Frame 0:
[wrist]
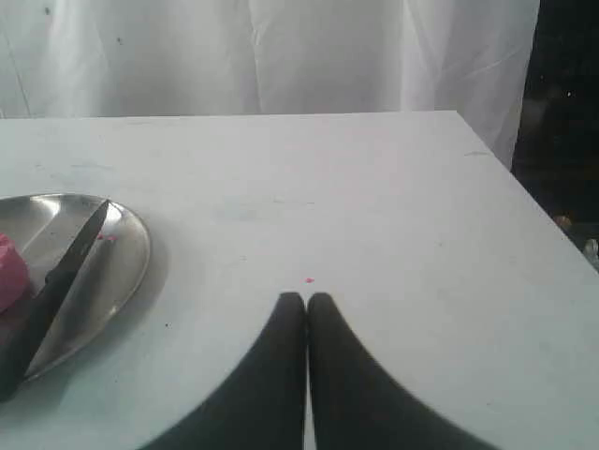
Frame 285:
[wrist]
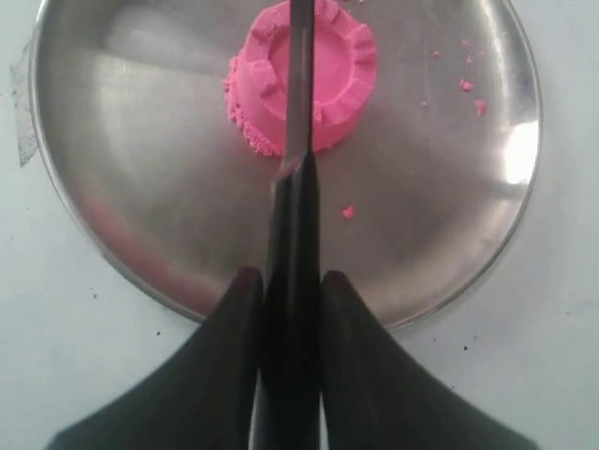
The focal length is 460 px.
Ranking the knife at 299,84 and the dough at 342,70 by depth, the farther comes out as the dough.
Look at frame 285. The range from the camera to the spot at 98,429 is 6 centimetres.
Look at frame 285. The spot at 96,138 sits 22 centimetres from the camera.
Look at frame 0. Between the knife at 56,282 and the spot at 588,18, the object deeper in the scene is the spot at 588,18.
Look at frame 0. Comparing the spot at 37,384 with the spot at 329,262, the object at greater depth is the spot at 329,262.
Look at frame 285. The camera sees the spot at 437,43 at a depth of 28 centimetres.
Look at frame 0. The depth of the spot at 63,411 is 29 centimetres.
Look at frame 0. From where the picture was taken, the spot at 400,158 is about 61 centimetres away.
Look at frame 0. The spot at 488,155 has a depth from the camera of 62 centimetres.
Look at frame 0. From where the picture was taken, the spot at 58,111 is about 80 centimetres away.
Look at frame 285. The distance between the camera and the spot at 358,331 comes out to 9 centimetres.
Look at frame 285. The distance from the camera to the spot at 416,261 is 24 centimetres.
